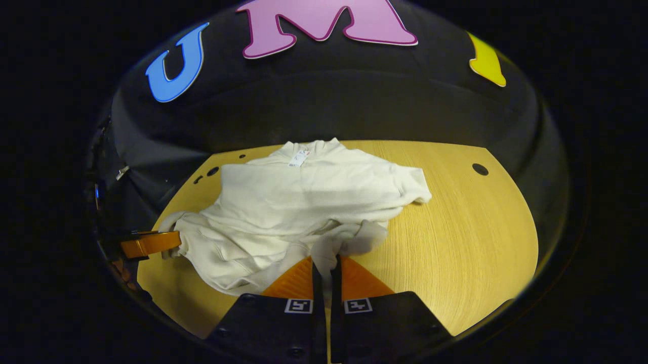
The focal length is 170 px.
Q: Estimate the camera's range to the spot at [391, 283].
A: 17.0 cm
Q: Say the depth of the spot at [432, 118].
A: 34.1 cm
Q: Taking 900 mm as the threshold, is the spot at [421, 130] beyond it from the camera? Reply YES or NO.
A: NO
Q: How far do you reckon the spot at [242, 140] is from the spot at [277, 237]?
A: 41.2 cm
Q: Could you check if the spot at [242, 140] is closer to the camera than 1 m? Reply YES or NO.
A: YES
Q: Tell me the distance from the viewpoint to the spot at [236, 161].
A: 47.0 cm
